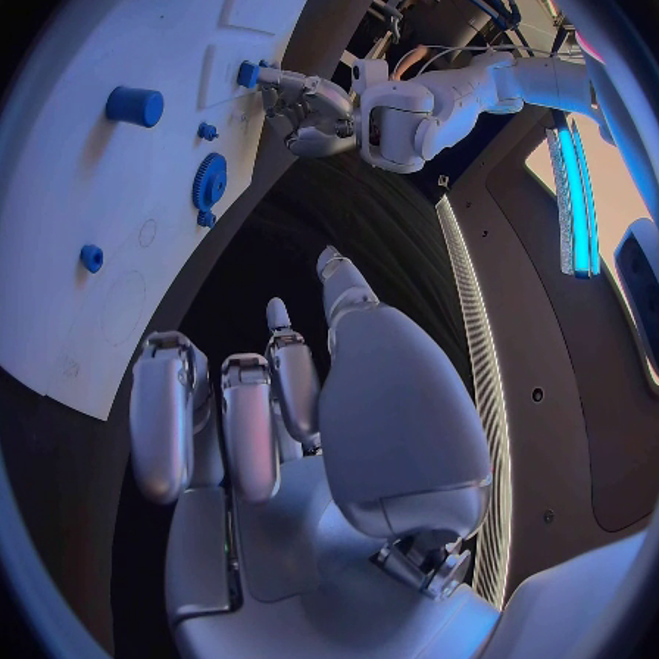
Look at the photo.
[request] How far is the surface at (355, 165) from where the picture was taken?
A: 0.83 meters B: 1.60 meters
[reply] B
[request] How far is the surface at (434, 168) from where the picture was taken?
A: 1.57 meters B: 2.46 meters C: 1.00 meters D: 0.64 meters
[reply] B
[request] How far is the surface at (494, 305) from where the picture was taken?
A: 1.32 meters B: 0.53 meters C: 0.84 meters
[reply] A
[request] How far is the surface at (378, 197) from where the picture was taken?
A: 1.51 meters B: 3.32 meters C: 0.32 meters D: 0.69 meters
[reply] A
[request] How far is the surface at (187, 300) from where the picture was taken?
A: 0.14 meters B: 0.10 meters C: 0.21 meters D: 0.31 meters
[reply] D
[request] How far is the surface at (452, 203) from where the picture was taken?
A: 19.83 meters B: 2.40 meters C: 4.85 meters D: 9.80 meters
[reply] B
